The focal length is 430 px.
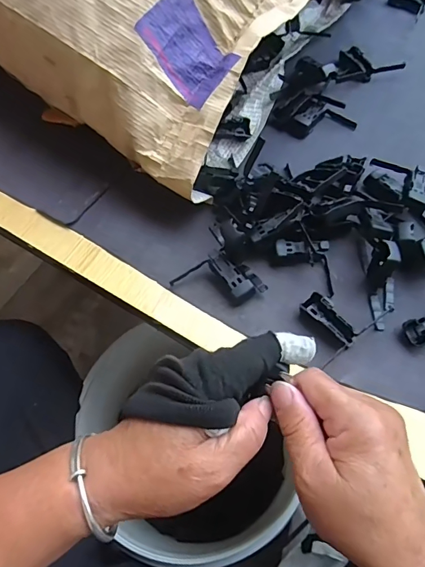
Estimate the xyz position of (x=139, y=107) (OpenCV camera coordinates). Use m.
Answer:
(-0.058, -0.140, 0.341)

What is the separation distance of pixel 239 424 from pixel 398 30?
0.527m

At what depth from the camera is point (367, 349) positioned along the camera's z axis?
0.333m

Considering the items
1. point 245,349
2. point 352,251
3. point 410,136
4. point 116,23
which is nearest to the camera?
point 245,349

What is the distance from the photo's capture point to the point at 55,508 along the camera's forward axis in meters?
0.227

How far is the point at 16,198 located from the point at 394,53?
0.455 meters

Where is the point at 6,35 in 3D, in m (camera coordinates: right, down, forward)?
(-0.181, -0.218, 0.376)

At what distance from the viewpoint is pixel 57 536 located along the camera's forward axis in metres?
0.228

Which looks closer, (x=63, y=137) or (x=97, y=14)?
(x=97, y=14)

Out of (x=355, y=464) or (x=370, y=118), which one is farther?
(x=370, y=118)

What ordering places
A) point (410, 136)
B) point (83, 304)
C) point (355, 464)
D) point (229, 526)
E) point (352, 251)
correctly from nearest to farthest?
1. point (355, 464)
2. point (352, 251)
3. point (410, 136)
4. point (229, 526)
5. point (83, 304)

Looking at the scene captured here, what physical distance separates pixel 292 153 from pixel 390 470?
316 mm

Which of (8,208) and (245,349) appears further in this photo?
(8,208)

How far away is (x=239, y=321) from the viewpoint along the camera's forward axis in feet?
1.141

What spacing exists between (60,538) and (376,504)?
16.6 cm

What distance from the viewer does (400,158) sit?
1.407 ft

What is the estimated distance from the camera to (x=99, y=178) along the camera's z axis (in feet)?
1.370

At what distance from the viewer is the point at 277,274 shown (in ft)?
1.204

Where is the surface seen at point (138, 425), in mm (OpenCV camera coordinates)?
(-41, 79, 237)

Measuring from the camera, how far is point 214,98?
33.7cm

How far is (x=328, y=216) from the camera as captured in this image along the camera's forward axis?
13.79 inches

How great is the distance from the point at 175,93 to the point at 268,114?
0.146 meters

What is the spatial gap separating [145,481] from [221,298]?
0.168 m
